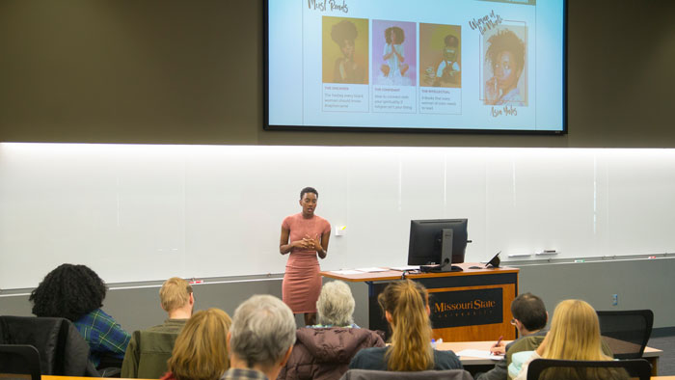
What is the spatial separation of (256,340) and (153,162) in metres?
4.64

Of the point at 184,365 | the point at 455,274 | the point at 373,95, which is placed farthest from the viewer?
the point at 373,95

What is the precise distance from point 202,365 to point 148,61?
4352 millimetres

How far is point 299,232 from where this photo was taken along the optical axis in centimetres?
596

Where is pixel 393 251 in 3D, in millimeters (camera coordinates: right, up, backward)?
(600, -651, -6777)

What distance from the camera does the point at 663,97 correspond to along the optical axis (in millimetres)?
7594

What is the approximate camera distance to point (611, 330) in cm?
327

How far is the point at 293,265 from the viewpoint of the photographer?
5.88 meters

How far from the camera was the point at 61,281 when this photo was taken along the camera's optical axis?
326 cm

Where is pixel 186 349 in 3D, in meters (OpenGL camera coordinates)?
(-0.52, -0.55, -2.18)

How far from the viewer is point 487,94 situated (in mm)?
6961

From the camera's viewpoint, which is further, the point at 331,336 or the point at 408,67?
the point at 408,67

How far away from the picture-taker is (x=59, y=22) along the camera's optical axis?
5703 mm

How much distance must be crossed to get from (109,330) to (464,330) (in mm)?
3130

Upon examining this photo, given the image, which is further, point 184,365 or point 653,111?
point 653,111

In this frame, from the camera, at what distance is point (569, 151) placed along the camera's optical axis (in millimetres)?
7457

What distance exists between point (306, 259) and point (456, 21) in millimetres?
3079

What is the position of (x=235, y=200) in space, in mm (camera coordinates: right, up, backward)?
(-997, -99, -6246)

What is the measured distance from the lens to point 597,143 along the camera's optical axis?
7324 millimetres

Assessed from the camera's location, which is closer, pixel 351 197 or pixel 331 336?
pixel 331 336

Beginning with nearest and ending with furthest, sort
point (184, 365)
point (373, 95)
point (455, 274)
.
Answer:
point (184, 365), point (455, 274), point (373, 95)

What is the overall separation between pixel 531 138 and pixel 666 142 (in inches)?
70.2

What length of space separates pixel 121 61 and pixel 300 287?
2.65m
